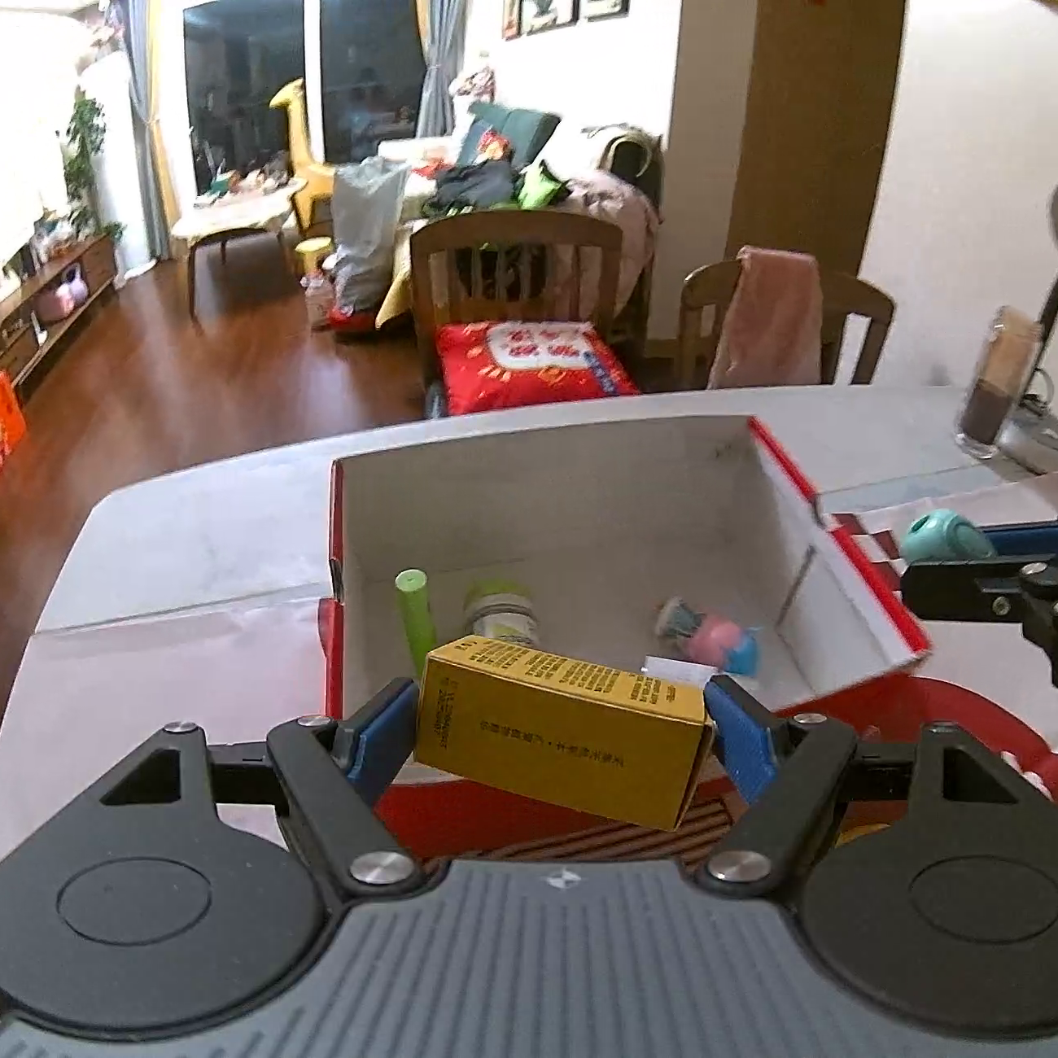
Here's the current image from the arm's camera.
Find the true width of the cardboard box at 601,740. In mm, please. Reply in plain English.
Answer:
I'd say 36 millimetres.
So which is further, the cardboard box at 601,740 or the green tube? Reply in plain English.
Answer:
The green tube is deeper.
